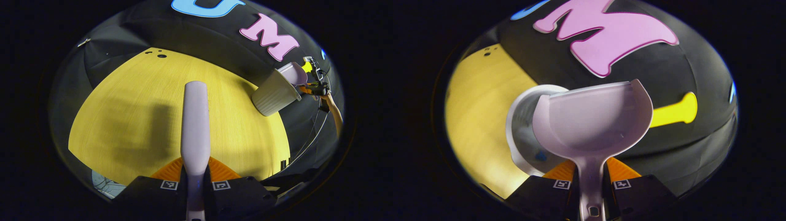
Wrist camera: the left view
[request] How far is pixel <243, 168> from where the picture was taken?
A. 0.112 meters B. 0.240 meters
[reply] B.
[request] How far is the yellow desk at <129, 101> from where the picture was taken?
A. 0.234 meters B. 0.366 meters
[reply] A.
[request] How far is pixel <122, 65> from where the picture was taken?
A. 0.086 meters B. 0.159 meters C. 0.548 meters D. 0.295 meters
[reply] D.
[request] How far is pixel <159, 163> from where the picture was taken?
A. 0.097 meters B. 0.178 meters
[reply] B.
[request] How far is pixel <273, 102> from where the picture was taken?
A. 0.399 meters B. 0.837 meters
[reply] A.
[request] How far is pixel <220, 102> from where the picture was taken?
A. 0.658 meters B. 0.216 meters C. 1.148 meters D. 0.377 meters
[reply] D.
